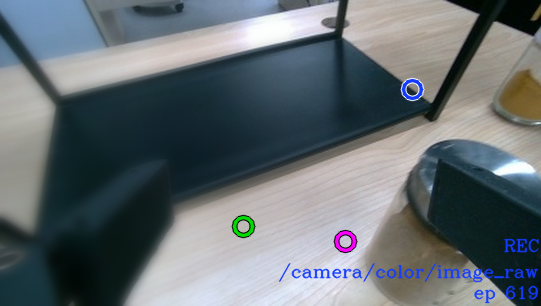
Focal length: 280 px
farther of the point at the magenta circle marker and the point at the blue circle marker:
point at the blue circle marker
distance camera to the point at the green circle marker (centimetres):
23
